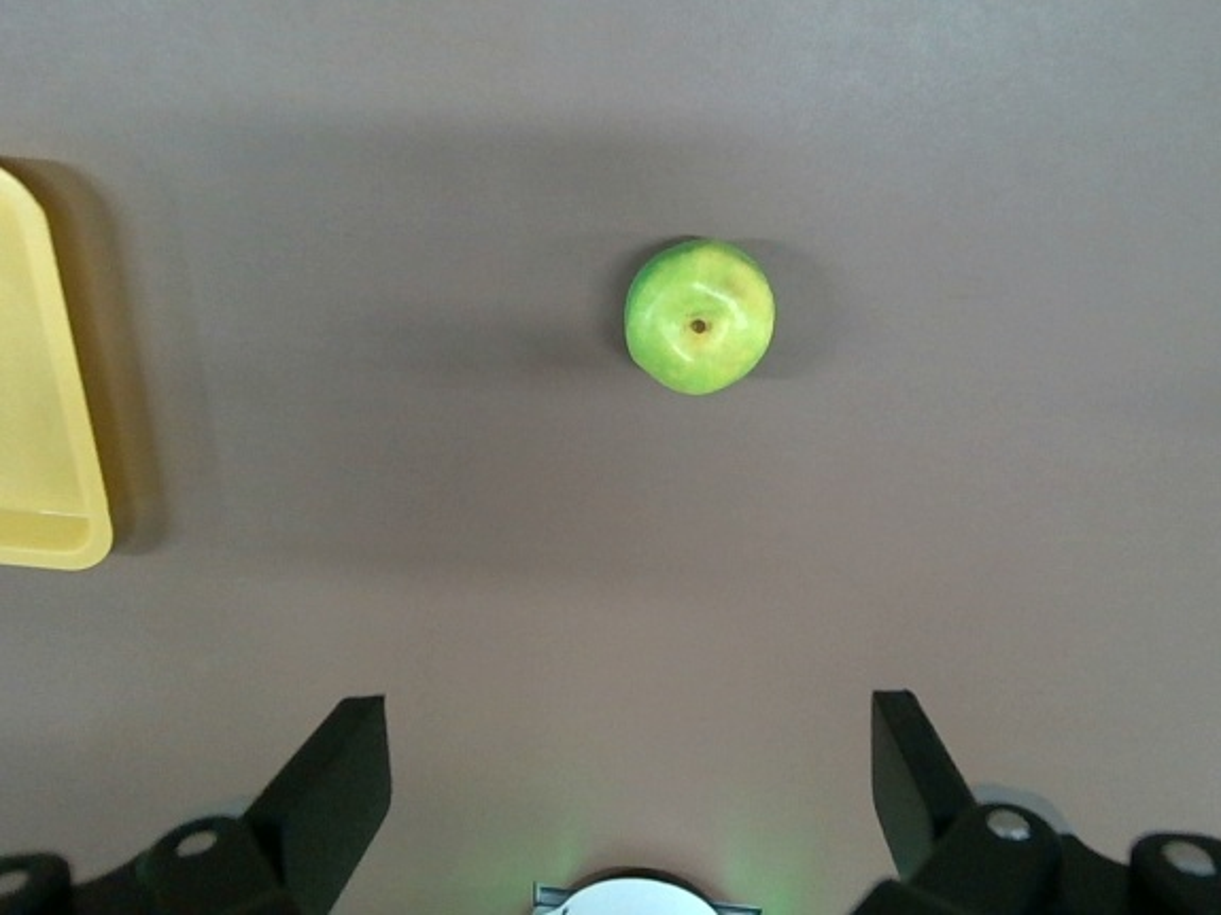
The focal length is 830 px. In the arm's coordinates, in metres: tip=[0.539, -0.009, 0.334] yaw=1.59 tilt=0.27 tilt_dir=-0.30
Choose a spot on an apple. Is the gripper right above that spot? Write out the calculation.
Apple: at (701, 300)
Where the gripper would land: (702, 331)
Gap right in the image ≈ -0.001 m
Gap up in the image ≈ 0.015 m
Image right, in the arm's axes = (cos(yaw), sin(yaw)) = (cos(1.59), sin(1.59)) = (-0.019, 1.000)
Image up, in the arm's axes = (-sin(yaw), cos(yaw)) = (-1.000, -0.019)
Move = gap right * image right + gap up * image up = -0.001 * (-0.019, 1.000) + 0.015 * (-1.000, -0.019) = (-0.015, -0.001) m
New position = tip + move = (0.539, -0.009) + (-0.015, -0.001) = (0.524, -0.010) m
Distance to move = sqrt((-0.015)^2 + (-0.001)^2) = 0.015 m
Lined up (within 0.02 m)? 0.015 < 0.02, so yes
